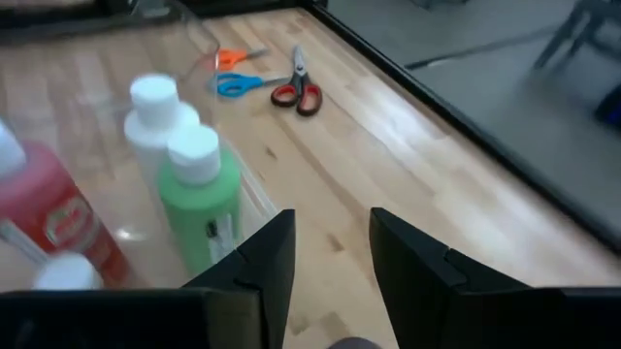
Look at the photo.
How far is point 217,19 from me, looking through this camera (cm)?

61.4 cm.

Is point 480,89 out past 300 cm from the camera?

No.

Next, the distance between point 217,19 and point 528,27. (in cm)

362.4 cm.

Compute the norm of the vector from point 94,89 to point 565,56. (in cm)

359.9 cm.

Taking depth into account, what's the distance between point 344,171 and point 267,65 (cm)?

25.1 cm.

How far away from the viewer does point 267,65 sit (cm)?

53.3 cm.

